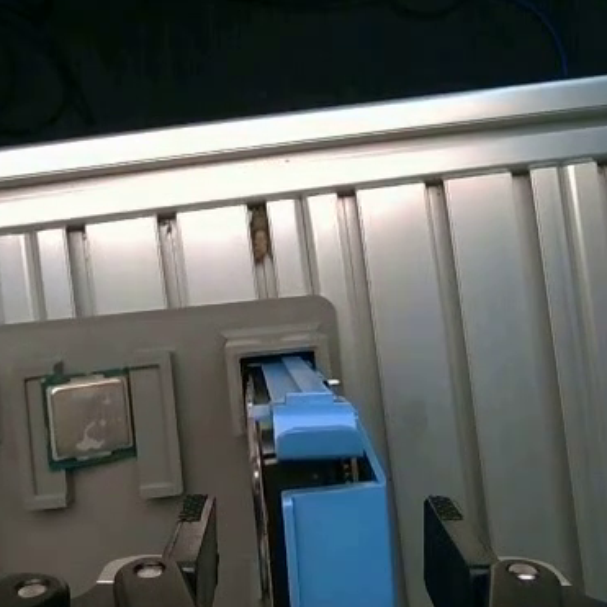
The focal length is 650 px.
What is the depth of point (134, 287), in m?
0.284
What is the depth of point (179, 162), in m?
0.287
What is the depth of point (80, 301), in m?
0.284
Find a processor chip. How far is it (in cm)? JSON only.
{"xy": [89, 406], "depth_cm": 26.5}
